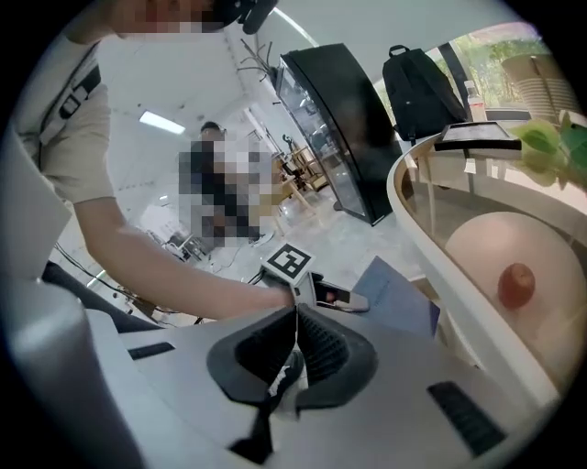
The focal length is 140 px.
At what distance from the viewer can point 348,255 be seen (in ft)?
2.55

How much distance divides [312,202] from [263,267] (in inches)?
73.69

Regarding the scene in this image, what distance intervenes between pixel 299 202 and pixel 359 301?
2240mm

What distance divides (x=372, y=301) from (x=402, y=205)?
178 mm

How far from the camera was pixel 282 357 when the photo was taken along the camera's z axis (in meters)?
0.08

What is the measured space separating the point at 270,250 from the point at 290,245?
1323mm

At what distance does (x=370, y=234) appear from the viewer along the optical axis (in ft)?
2.62

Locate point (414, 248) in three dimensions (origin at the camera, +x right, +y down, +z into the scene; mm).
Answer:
(553, 58, 536)

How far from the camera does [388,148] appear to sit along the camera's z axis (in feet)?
2.16

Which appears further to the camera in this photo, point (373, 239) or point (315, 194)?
point (315, 194)

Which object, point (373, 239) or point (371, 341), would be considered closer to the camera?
point (371, 341)

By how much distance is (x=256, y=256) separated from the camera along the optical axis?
160.9 cm

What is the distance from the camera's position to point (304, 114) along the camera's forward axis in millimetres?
676

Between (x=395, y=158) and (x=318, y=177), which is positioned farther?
(x=318, y=177)

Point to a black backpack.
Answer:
[416, 88]

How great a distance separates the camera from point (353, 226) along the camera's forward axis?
96.3 cm

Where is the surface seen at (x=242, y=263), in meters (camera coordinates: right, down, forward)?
(-0.691, 0.348, 1.704)

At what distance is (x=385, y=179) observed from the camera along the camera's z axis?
0.73 metres
